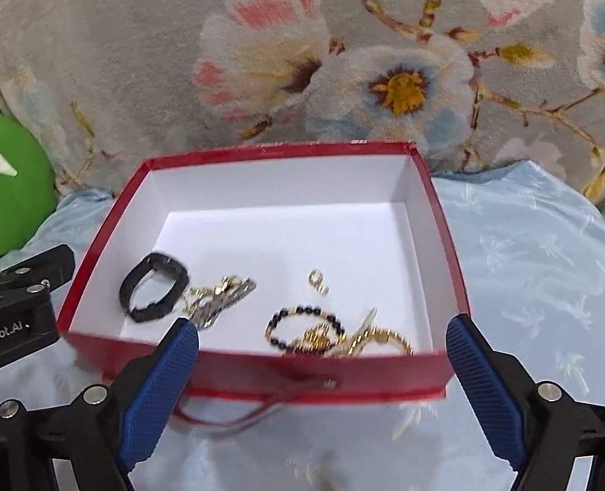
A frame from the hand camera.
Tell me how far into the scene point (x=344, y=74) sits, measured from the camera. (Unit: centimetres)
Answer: Looks like 37.4 centimetres.
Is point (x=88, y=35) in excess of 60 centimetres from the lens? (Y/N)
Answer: N.
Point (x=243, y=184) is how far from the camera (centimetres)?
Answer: Its depth is about 41.3 centimetres.
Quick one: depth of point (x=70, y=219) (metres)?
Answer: 0.503 metres.
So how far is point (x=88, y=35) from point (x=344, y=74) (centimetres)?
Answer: It comes to 35.4 centimetres.
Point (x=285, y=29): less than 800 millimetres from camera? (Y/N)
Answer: Y.
